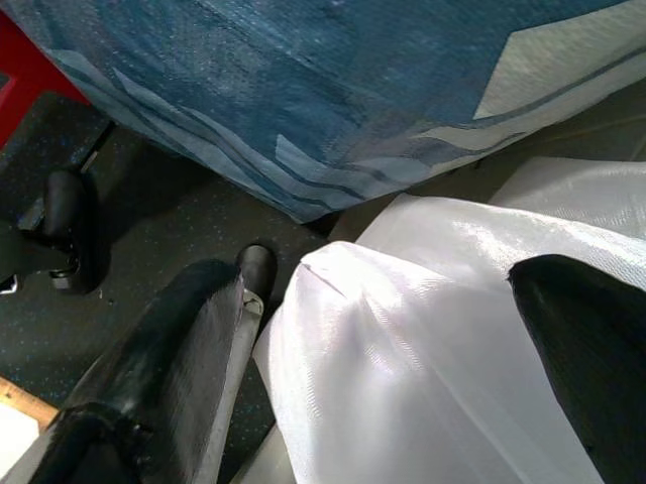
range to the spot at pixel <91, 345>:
0.672 meters
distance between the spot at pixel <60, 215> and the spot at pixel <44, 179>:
0.090 meters
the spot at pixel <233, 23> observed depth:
0.174 meters
